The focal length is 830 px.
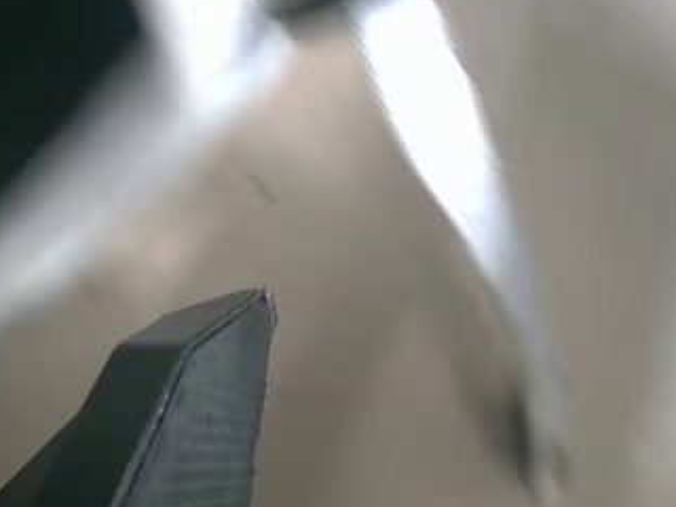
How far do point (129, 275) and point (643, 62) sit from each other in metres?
0.215

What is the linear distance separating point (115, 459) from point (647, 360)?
16.0cm

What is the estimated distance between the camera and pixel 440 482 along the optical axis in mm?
147

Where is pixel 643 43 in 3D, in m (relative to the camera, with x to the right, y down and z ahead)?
(0.110, -0.077, 0.290)

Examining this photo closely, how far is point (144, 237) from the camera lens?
14.4 centimetres

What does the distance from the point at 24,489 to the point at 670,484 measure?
14.9 cm

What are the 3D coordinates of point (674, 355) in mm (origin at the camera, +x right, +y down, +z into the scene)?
(86, 26, 203)

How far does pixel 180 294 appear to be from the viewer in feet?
0.467

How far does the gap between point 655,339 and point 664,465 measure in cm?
3.8

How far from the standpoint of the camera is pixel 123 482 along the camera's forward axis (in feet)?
0.214

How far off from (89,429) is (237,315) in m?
0.025

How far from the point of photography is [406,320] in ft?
0.541

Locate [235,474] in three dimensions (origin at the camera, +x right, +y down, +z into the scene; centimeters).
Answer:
(-1.0, 2.3, 8.8)

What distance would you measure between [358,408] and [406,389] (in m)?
0.012

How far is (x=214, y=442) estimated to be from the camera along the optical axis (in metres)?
0.081

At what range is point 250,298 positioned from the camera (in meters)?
0.097

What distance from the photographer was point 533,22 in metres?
0.260

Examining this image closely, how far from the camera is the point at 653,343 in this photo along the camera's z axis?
20.2 cm
